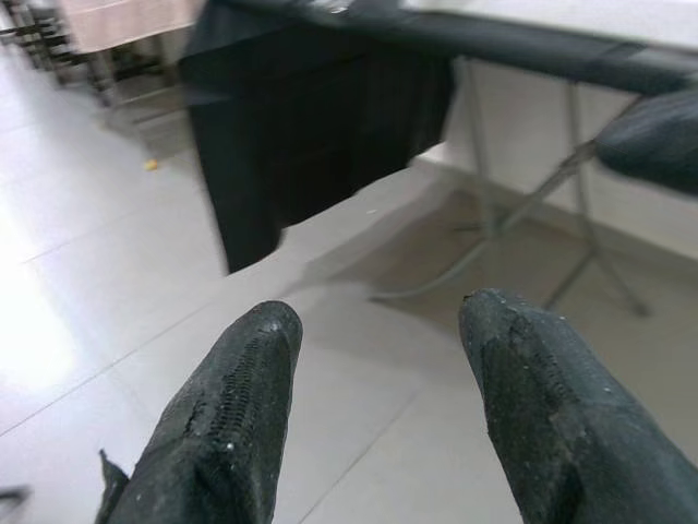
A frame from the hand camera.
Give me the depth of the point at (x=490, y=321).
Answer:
The point at (x=490, y=321) sits about 8.5 cm away.
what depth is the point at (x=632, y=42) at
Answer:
The camera is 39.5 cm from the point at (x=632, y=42).
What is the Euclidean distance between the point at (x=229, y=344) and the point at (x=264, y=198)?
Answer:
Looks like 90.5 cm.
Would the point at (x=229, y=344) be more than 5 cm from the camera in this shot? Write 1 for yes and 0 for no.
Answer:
1
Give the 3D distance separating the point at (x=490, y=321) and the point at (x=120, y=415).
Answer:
Just about 104.5 cm.
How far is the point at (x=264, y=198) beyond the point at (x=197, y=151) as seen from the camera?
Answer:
by 13.6 cm
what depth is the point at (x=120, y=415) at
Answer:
Looks like 93.5 cm.
